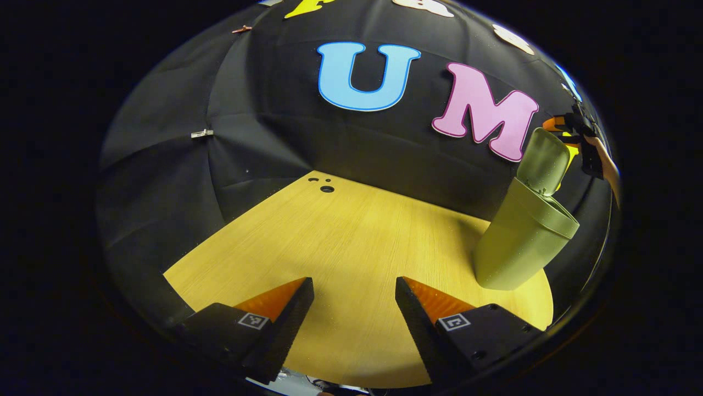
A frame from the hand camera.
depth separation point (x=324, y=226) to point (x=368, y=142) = 3.7 inches
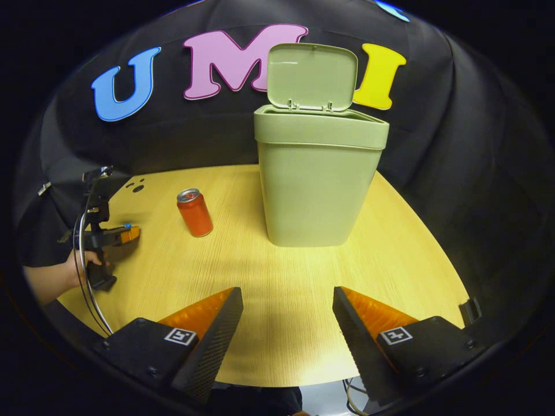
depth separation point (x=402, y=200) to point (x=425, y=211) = 5.2 inches
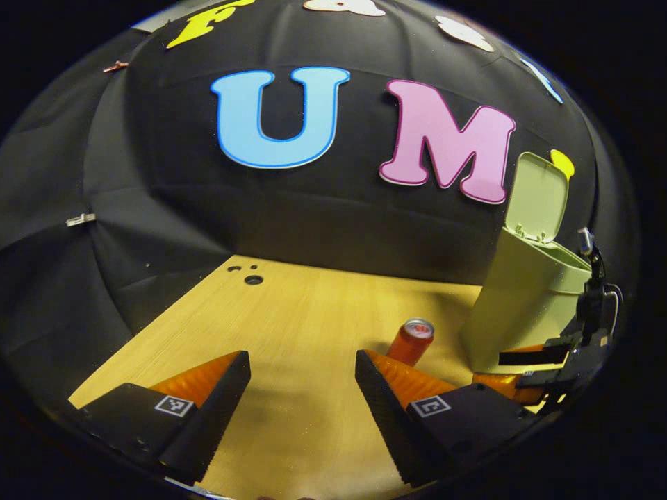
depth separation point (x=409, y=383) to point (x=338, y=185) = 16.2 inches
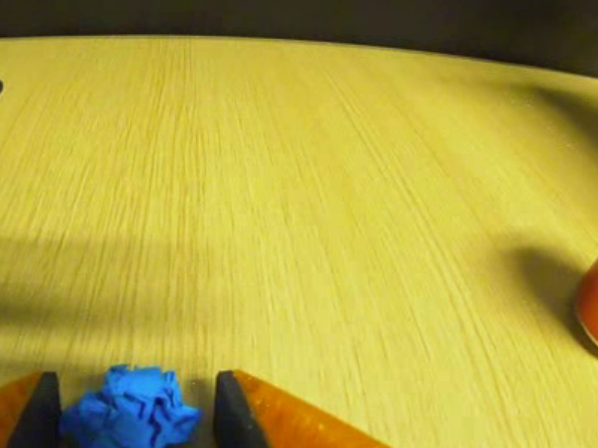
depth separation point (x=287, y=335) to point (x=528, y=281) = 2.2 inches
